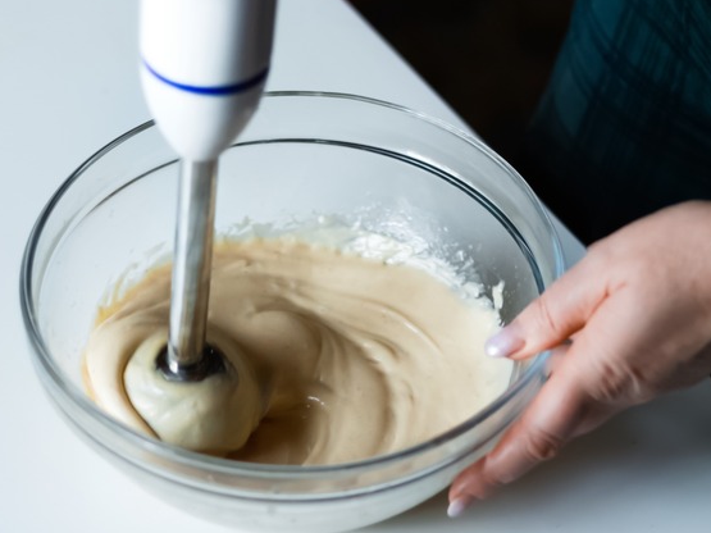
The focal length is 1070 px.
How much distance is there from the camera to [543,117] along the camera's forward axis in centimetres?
131

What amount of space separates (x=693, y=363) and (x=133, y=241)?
440 mm

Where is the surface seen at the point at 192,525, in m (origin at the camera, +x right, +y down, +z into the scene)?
(-0.11, 0.18, 0.73)

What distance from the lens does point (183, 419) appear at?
0.70m

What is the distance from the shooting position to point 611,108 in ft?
3.92

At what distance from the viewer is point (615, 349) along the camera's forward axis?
72 cm

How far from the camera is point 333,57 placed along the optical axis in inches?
42.0

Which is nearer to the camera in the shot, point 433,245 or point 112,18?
point 433,245

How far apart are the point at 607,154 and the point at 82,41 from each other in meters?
0.59

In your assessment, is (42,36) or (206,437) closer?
(206,437)

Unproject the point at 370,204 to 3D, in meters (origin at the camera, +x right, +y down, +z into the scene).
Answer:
(0.01, -0.05, 0.94)

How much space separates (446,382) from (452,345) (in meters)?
0.04

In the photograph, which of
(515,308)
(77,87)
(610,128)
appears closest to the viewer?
(515,308)

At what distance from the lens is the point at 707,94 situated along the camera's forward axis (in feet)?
3.62

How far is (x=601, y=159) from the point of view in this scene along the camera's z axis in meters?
1.23

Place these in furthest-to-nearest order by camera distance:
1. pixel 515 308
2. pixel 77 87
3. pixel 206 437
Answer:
1. pixel 77 87
2. pixel 515 308
3. pixel 206 437

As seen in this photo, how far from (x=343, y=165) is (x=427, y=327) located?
17 cm

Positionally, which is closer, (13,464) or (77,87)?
(13,464)

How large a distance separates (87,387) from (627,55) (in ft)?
2.31

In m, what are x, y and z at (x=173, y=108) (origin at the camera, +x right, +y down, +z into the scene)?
(-0.09, -0.08, 0.53)

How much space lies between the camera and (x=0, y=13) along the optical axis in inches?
42.8

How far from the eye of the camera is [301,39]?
1080 mm

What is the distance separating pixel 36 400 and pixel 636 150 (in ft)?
2.36
